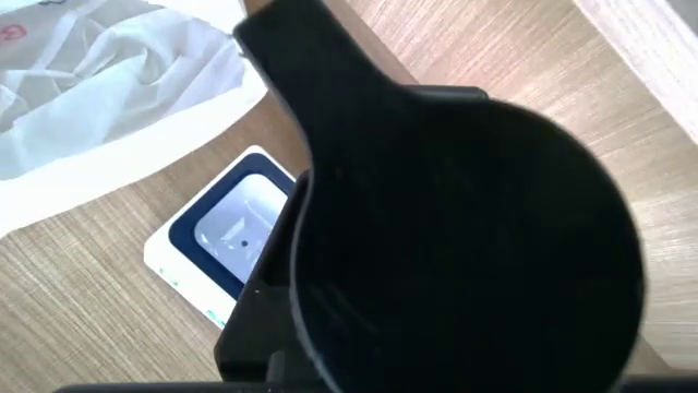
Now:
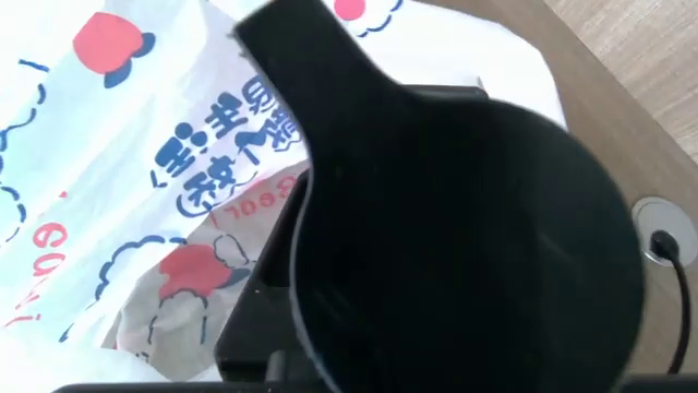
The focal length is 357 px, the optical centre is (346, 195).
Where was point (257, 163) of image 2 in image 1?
out of view
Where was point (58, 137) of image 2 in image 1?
out of view
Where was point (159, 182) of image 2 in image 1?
out of view
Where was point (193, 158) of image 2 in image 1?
out of view
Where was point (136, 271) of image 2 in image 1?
out of view
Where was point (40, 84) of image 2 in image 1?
out of view
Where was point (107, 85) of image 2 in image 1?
out of view
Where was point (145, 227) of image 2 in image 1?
out of view
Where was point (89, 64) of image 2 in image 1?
out of view
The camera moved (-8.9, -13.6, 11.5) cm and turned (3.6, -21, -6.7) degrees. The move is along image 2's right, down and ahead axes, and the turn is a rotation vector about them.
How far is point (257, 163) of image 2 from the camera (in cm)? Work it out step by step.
In image 1: out of view, so can't triangulate
Depth by eye: about 23.0 cm
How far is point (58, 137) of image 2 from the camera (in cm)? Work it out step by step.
In image 1: out of view, so can't triangulate
Depth by eye: about 14.8 cm
